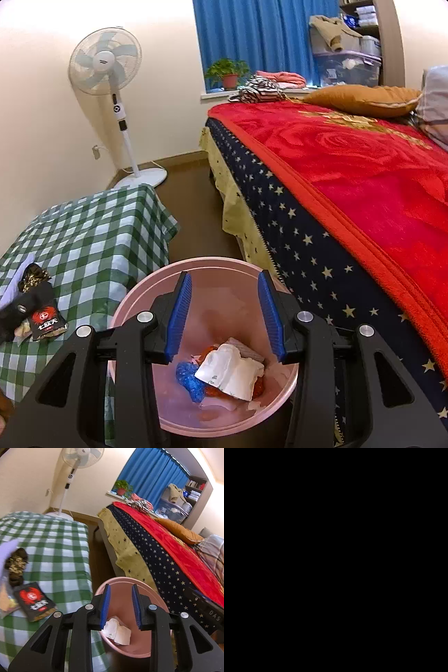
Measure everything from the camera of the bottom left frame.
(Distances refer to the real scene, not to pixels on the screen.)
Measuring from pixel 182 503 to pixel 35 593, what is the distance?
2.838 meters

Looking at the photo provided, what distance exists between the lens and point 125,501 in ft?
4.750

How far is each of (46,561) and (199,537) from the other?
126.5 centimetres

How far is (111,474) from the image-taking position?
1102 millimetres

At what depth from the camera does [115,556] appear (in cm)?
66.6

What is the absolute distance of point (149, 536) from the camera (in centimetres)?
43.8

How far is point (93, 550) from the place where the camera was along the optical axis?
3.346ft

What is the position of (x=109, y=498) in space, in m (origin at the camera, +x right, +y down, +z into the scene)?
(-0.056, -0.893, 1.370)

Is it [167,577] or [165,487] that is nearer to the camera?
[167,577]

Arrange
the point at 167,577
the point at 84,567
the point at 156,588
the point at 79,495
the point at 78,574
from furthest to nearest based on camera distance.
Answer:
the point at 79,495
the point at 156,588
the point at 167,577
the point at 84,567
the point at 78,574

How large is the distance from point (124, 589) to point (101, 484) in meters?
1.417

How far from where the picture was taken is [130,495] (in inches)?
69.68

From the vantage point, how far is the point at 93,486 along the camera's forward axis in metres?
1.169

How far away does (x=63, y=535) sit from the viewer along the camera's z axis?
364 mm

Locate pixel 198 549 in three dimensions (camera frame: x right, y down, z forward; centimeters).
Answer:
(80.9, -10.0, 75.5)

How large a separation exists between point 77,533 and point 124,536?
29.3cm

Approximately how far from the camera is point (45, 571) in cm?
22.2

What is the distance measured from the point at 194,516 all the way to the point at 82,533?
8.902ft

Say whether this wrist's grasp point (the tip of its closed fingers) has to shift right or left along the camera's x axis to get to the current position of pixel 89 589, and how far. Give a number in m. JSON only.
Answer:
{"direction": "left", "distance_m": 0.065}

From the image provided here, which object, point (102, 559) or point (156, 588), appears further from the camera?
point (102, 559)

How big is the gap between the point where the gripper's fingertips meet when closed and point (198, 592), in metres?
0.155

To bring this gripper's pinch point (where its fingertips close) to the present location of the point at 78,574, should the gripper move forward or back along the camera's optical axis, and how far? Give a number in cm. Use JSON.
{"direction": "forward", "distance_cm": 12.3}

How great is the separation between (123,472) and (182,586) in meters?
2.217

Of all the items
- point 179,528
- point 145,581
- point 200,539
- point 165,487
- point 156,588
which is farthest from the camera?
point 165,487

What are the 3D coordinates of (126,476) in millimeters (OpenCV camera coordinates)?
(242, -1668, 1625)

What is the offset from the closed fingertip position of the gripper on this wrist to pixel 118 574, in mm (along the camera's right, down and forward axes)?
(25, 46, 469)

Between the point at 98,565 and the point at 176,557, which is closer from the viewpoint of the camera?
the point at 176,557
